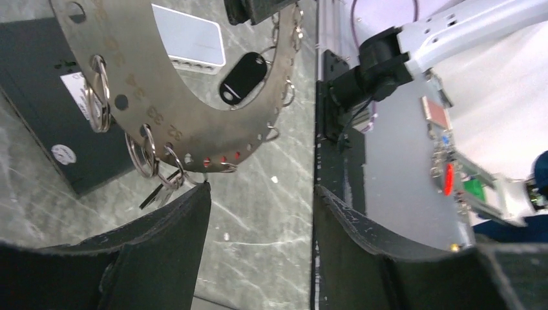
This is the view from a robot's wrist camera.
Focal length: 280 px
The actual distance between point (367, 35) and point (527, 197) is close to 707 millimetres.
The distance between the lens and point (527, 197) is 846 millimetres.
The camera is separated from point (47, 70) by 243 millimetres.
The camera is separated from point (498, 79) by 1191 millimetres.
Of point (391, 257) and point (516, 61), the more distant from the viewpoint is point (516, 61).
Of point (332, 31) and point (367, 35), the camera is closer to point (332, 31).
